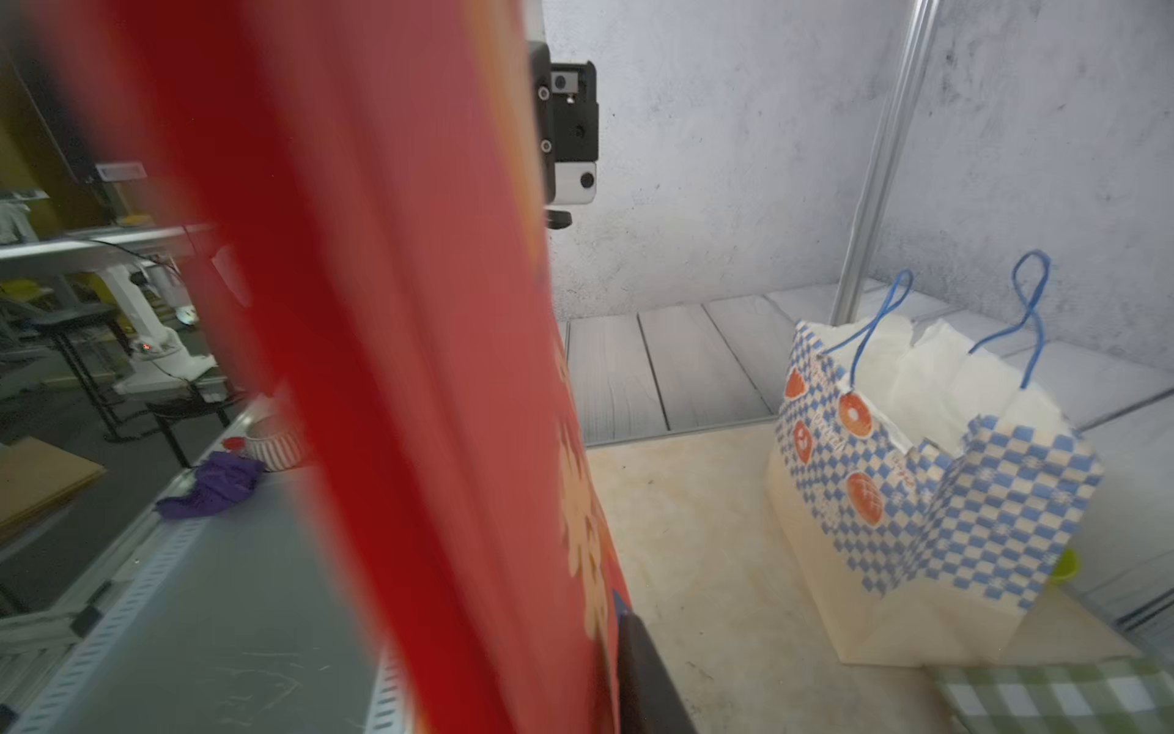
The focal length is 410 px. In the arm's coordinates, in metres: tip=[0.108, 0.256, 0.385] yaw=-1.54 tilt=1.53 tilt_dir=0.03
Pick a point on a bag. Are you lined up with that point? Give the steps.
Bag: at (935, 472)
Going straight down, the gripper lands: below the picture
Error right in the picture ≈ 0.272 m
Error up in the picture ≈ 0.197 m
Picture right, in the arm's axes = (cos(yaw), sin(yaw)) = (cos(-1.54), sin(-1.54)) = (0.031, -1.000)
Picture up, in the arm's axes = (-sin(yaw), cos(yaw)) = (1.000, 0.031)
Move = error right · picture right + error up · picture up = 0.272 · (0.031, -1.000) + 0.197 · (1.000, 0.031) = (0.205, -0.266) m
Target = tip + move = (0.108, 0.256) + (0.205, -0.266) = (0.313, -0.010) m
Distance to move = √(0.205² + (-0.266)²) = 0.336 m
Lined up (within 0.02 m)? 0.336 ≥ 0.02, so no
